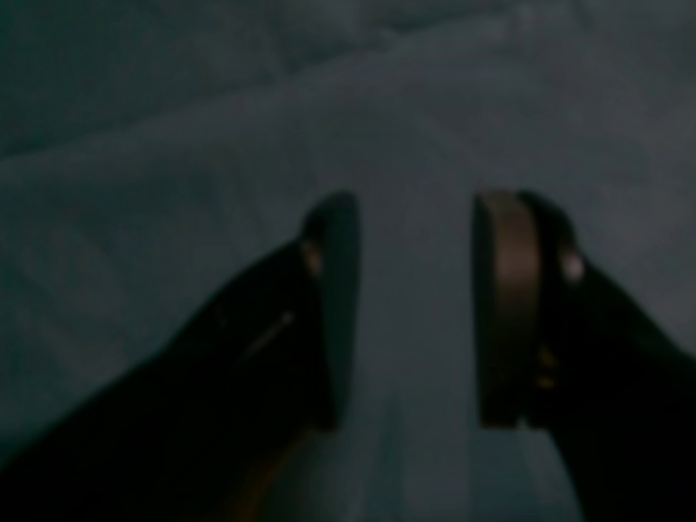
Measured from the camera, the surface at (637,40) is 14.1 centimetres away.
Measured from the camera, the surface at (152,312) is 22.6 centimetres away.
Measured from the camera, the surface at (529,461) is 16.2 centimetres away.
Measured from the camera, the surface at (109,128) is 22.8 centimetres away.
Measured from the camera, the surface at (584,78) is 14.8 centimetres away.
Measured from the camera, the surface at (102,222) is 23.4 centimetres away.
